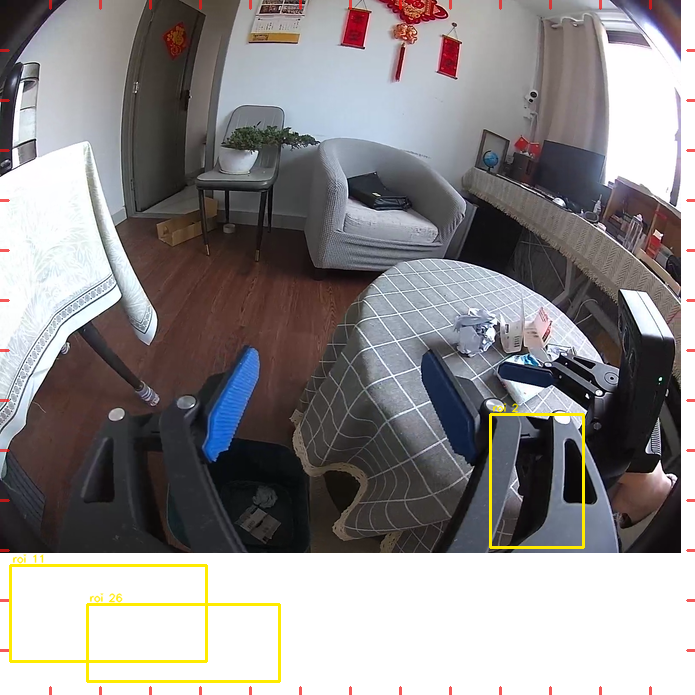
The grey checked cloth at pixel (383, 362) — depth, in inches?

10.0 in.

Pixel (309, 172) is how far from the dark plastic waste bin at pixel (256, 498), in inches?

64.0 in.

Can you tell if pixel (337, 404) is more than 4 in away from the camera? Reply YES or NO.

YES.

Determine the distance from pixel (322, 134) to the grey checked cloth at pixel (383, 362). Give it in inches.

60.5 in.

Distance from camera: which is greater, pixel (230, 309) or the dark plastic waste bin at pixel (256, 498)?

Pixel (230, 309).

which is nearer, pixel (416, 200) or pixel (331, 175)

Pixel (331, 175).

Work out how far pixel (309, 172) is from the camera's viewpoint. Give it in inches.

60.4 in.

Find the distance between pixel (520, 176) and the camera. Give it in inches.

54.5 in.

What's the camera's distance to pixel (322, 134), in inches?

56.0 in.

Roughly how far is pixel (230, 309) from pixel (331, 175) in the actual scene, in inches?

26.5 in.

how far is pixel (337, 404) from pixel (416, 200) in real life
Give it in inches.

50.8 in.

